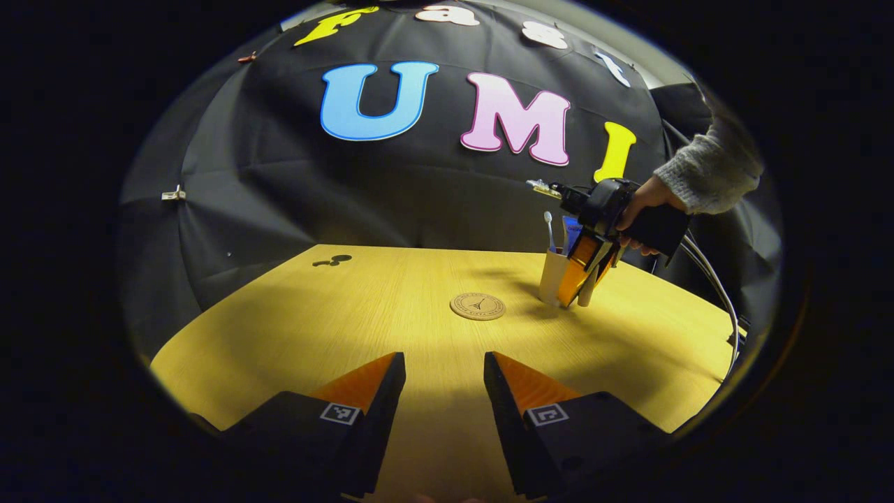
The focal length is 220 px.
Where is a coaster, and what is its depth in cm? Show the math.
Position in the image: (477, 306)
Edge pixels: (450, 307), (505, 307)
Apparent size = 505 - 450 = 55 px
Physical size ≈ 9.6 cm
Distance = focal length × physical size / apparent size = 220 × 9.6 / 55 = 38.4 cm
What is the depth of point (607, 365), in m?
0.21
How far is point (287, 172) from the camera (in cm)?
47.2
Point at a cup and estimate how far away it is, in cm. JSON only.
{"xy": [552, 276], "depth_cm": 38.0}
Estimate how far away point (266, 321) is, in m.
0.25
